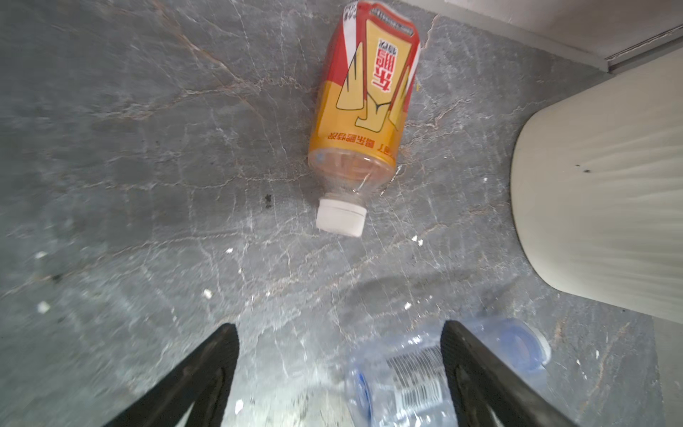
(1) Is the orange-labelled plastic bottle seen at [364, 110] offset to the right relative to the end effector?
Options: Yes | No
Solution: Yes
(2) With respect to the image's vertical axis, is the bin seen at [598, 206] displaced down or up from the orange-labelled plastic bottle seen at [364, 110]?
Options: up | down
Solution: down
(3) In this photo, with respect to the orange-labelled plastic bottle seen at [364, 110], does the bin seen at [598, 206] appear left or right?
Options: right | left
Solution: right
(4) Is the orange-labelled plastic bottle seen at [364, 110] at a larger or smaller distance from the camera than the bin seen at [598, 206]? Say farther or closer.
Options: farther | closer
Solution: closer
